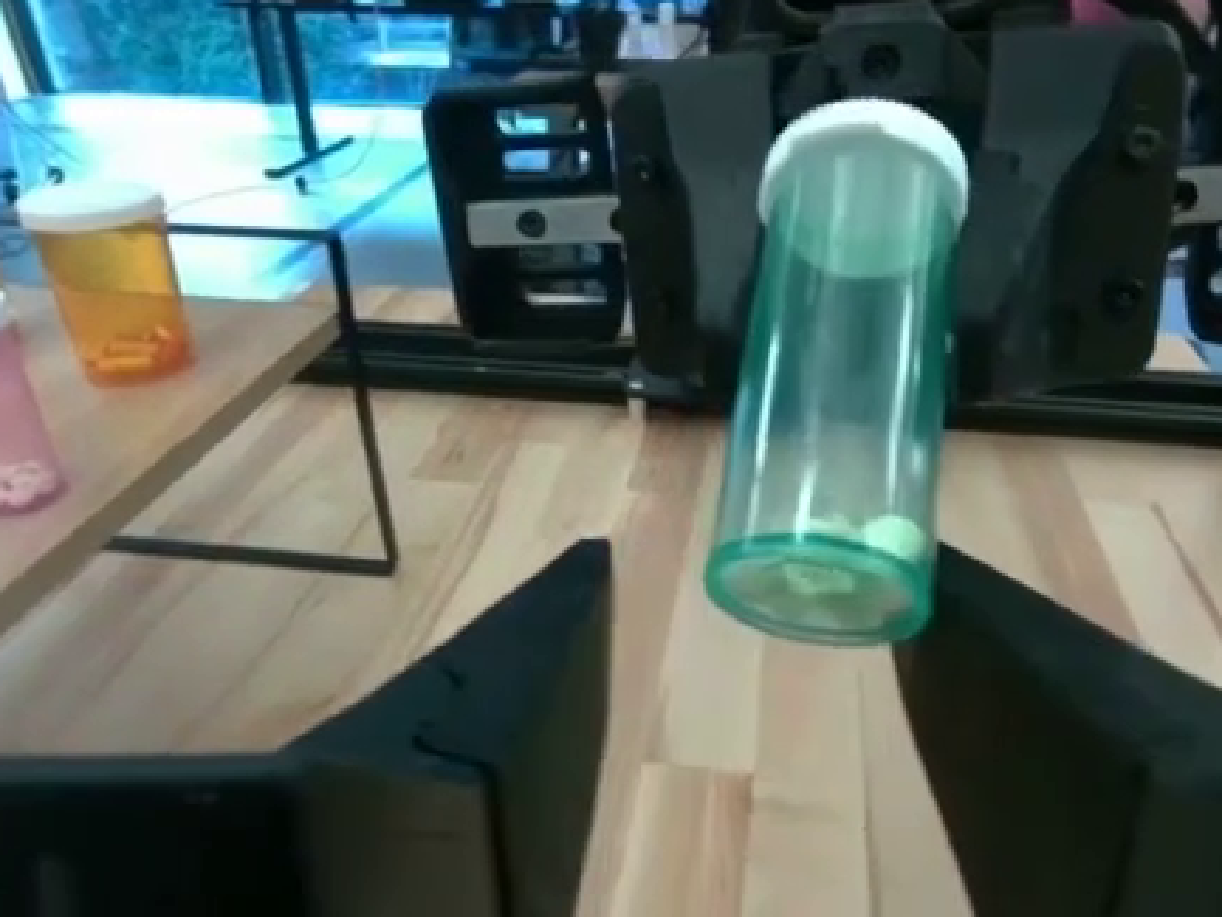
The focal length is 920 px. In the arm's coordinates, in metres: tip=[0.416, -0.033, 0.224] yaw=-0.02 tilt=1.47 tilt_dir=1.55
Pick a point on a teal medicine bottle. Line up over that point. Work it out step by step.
Teal medicine bottle: pixel (817, 577)
Going straight down, the gripper lands at: (745, 577)
Error right in the picture: about 0.004 m
Error up in the picture: about -0.020 m
Picture right, in the arm's axes = (cos(yaw), sin(yaw)) = (cos(-0.02), sin(-0.02)) = (1.000, -0.020)
Picture up, in the arm's axes = (-sin(yaw), cos(yaw)) = (0.020, 1.000)
Move = error right * picture right + error up * picture up = 0.004 * (1.000, -0.020) + (-0.020) * (0.020, 1.000) = (0.004, -0.020) m
Target = tip + move = (0.416, -0.033) + (0.004, -0.020) = (0.420, -0.053) m
Length of the move = sqrt(0.004^2 + (-0.020)^2) = 0.02040 m
Lined up to begin with (within 0.02 m)? 0.02040 >= 0.02, so no
